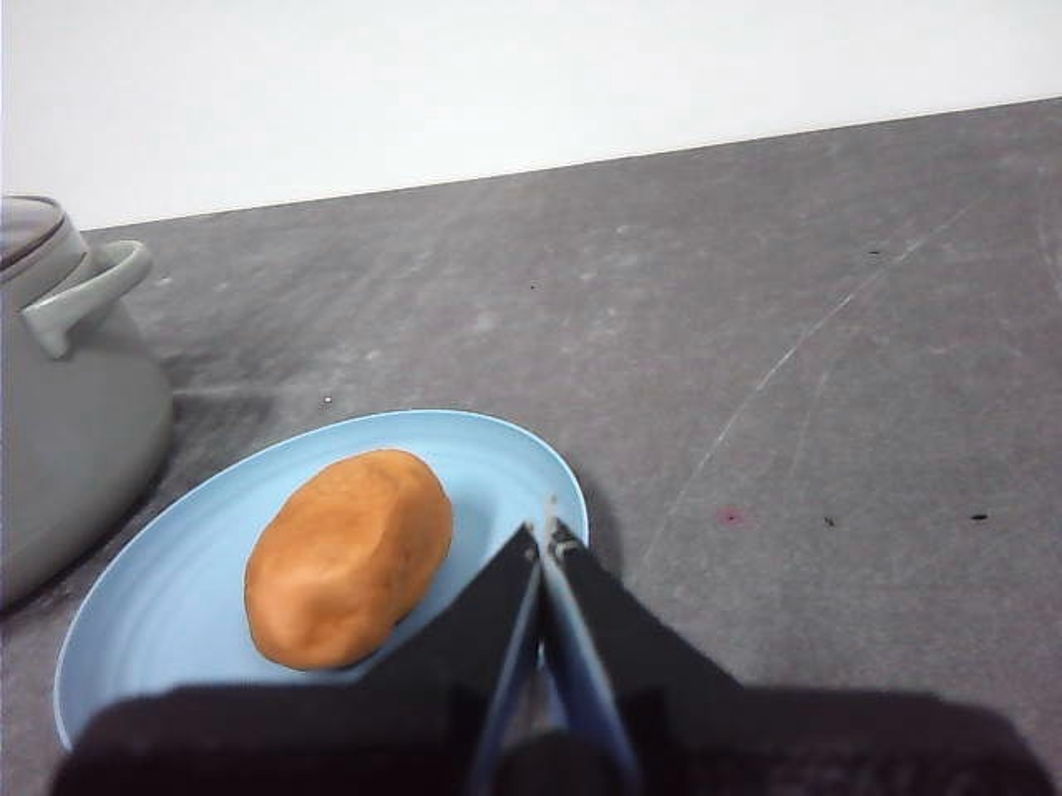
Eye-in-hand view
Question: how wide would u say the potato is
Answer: 5.9 centimetres.

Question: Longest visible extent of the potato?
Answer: 8.6 centimetres.

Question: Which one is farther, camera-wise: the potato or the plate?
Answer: The plate.

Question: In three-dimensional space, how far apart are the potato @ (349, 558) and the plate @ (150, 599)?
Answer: 12.0 centimetres.

